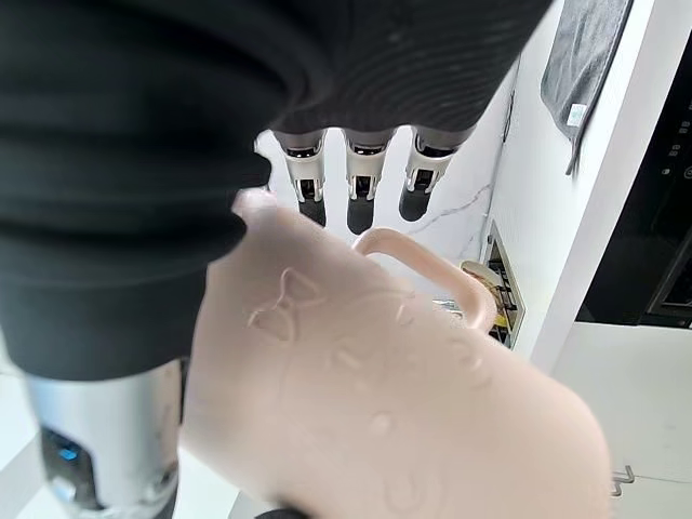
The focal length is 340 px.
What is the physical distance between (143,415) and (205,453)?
0.03m

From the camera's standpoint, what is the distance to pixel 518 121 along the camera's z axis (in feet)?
2.47

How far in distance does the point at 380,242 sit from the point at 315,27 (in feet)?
0.32

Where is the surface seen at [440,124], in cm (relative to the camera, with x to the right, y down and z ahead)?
(2.8, -3.9, 8.7)

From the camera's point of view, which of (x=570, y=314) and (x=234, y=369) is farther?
(x=570, y=314)

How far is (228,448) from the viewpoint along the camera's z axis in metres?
0.08

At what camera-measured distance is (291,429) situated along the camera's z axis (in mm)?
78

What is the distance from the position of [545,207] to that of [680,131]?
18.7cm

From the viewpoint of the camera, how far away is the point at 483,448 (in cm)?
8.2

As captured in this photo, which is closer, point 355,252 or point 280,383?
point 280,383

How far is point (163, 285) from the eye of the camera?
5.7 cm

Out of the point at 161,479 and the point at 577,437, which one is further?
the point at 577,437

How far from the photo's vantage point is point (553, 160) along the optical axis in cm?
53.2

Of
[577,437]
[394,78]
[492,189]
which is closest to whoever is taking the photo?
[394,78]

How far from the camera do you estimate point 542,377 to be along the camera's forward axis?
0.10 metres

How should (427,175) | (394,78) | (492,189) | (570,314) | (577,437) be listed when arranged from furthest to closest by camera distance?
(492,189)
(570,314)
(427,175)
(577,437)
(394,78)

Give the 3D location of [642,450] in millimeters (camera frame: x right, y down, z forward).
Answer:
(609, 339, 660)

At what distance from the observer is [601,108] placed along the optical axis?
0.40 metres

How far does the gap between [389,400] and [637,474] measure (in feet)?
3.14

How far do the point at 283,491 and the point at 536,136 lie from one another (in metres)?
0.73

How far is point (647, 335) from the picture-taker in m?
0.53

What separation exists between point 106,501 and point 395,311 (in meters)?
0.07

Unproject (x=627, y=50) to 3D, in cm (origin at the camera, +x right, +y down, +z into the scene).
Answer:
(30.5, -23.4, 34.5)
